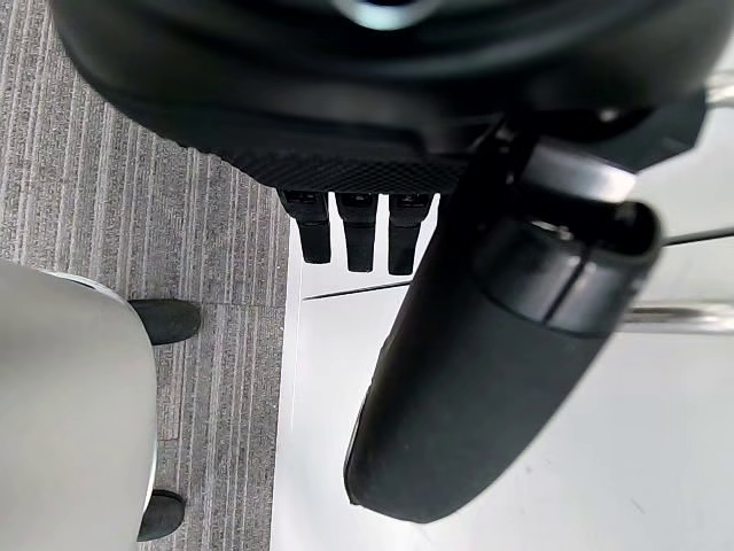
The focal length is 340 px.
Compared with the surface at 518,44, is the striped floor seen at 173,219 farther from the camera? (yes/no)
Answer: yes
